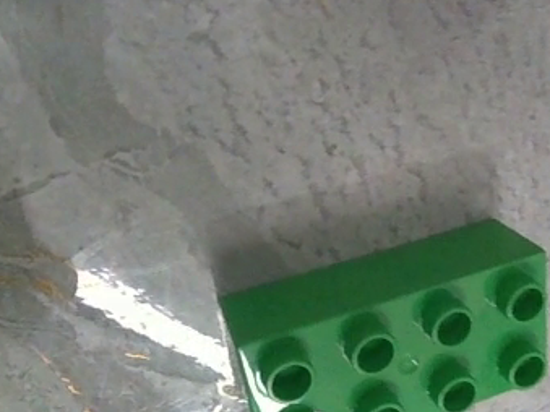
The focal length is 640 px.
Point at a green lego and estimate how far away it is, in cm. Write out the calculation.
Pixel: (367, 347)
Opposite edges: (245, 387), (544, 301)
Size in the image = √((544 − 245)² + (387 − 301)²) = 311 px
Actual size ≈ 6.0 cm
Distance from the camera = focal length × actual size / size in the image = 640 × 6.0 / 311 = 12.3 cm
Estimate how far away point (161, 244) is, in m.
0.121
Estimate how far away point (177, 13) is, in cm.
10.8
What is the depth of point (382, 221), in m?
0.134
